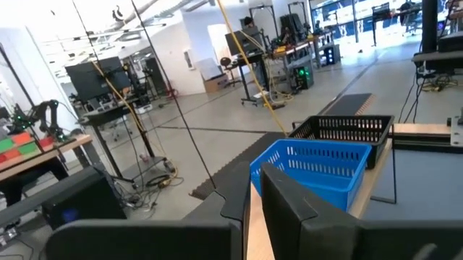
Turning the photo upside down by spinning it 180 degrees, on which side would the blue basket @ 325,163 appear, left or right?
=> Left
Which vertical rule-of-thirds line is the black basket @ 364,129 nearer to: left or right?
=> Right
If the black basket @ 364,129 were slid straight up to the top edge of the photo, would it still be in the left half?
=> No
